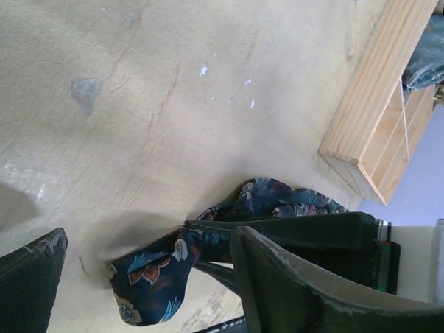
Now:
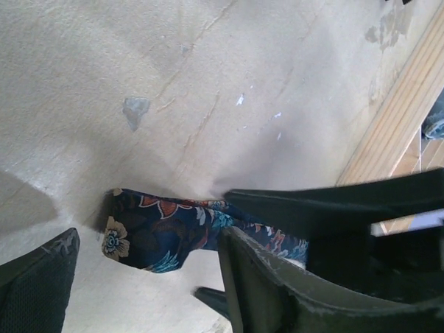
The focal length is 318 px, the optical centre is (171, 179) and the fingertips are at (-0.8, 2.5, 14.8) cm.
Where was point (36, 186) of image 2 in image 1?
out of view
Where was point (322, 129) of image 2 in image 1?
[299, 91]
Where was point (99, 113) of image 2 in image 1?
[43, 100]
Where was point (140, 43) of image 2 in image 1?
[78, 19]
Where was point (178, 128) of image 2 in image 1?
[138, 107]
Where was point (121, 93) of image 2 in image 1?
[65, 77]
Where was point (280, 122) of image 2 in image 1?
[252, 89]
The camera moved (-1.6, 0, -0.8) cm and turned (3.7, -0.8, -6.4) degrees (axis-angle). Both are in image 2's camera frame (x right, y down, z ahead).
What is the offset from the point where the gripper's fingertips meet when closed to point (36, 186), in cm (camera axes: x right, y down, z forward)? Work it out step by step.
In image 1: out of view, so can't triangulate
Depth by eye ≈ 14.2 cm
Right of the camera = (x - centre x) × depth / focal length = (36 - 171) × 14.2 / 318 = -6.0 cm
Down from the camera = (y - centre y) × depth / focal length = (186 - 179) × 14.2 / 318 = 0.3 cm
From the fingertips = (right, down, depth) - fingertips = (-6.0, 0.3, 14.2) - (-0.8, 2.5, 14.8) = (-5.2, -2.2, -0.6) cm
Is that point where the fingertips would close? no
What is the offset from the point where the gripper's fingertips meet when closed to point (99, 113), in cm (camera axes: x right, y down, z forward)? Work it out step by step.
In image 1: (43, 100)
Lens distortion: small
Without the rotation = (43, 100) rotated by (-3.7, 0.8, 6.4) degrees = (58, 109)
Shift in x = 58 - 99 = -41 px
Pixels from centre = 58 - 171 = -113 px
Depth = (focal length × move right - pixels from centre × move ahead) / shift = (318 × (-1.6) - (-113) × (-0.8)) / (-41) = (-508.8 - 90.4) / (-41) = -599.2 / (-41) = 14.6 cm
Right of the camera = (x - centre x) × depth / focal length = (99 - 171) × 14.6 / 318 = -3.3 cm
Down from the camera = (y - centre y) × depth / focal length = (113 - 179) × 14.6 / 318 = -3.0 cm
From the fingertips = (right, down, depth) - fingertips = (-3.3, -3.0, 14.6) - (-0.8, 2.5, 14.8) = (-2.5, -5.5, -0.2) cm
Is that point where the fingertips would close? no
